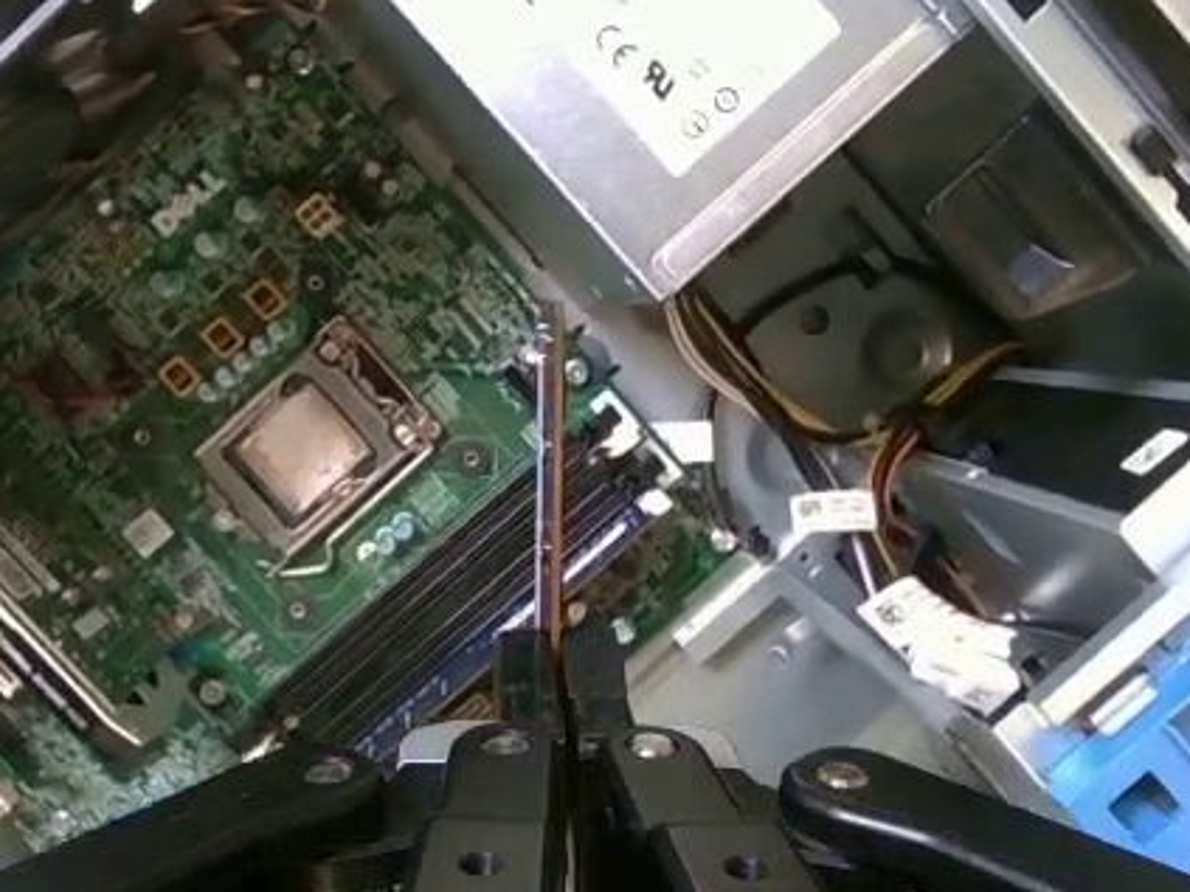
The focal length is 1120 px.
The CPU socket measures 2.7 inches across.
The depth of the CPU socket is 14.0 inches.
